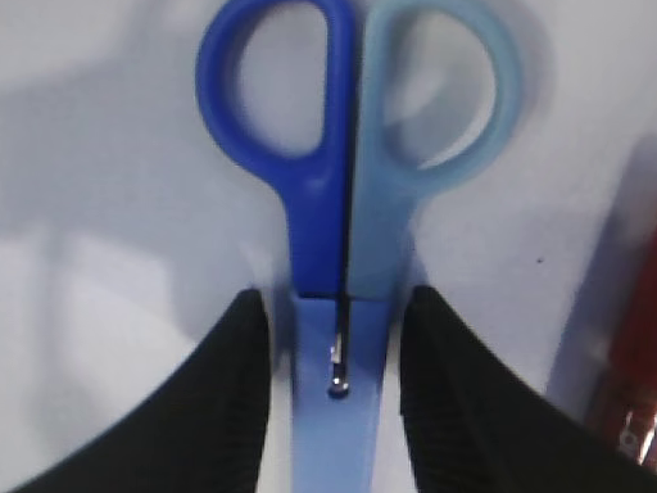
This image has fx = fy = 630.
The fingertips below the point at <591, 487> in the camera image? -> no
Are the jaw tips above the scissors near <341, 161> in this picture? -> no
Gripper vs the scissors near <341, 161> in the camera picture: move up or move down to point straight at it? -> up
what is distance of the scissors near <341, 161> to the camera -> approx. 10.5 cm
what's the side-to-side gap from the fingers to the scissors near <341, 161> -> right: 0.2 cm
